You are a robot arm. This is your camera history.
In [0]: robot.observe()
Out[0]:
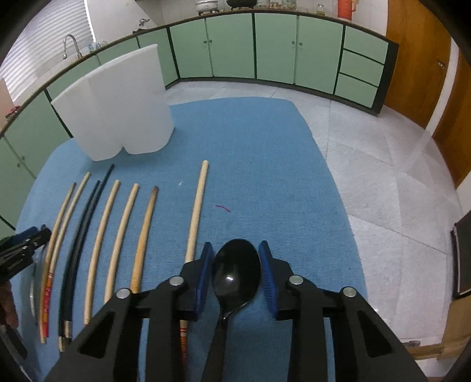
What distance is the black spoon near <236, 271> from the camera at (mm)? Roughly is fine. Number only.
104
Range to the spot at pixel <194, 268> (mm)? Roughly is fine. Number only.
89
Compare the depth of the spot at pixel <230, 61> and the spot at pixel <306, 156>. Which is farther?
spot at pixel <230, 61>
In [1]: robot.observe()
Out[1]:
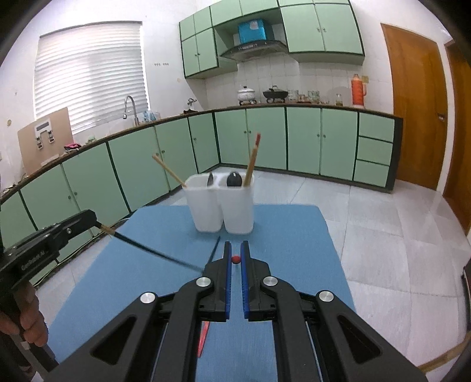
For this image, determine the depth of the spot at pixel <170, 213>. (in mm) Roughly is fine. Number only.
525
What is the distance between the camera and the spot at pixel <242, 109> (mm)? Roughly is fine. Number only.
1865
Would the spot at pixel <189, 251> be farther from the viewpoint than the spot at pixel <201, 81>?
No.
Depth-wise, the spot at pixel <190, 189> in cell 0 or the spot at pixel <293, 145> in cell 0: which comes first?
spot at pixel <190, 189> in cell 0
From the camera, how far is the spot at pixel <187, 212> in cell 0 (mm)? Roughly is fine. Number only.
152
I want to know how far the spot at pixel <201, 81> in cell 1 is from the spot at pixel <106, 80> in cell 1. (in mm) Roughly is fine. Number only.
1556
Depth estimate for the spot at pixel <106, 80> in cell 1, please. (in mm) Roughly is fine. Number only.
1279
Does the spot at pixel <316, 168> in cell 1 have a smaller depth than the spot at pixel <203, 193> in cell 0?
No.
